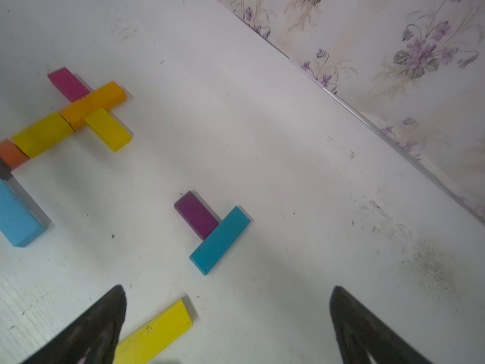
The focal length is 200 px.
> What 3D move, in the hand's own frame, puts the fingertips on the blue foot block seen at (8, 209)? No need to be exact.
24 cm to the left, 4 cm down, 13 cm forward
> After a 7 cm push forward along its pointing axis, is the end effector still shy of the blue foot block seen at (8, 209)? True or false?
true
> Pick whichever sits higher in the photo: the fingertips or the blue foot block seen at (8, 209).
the blue foot block seen at (8, 209)
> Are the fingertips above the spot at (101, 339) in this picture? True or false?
true
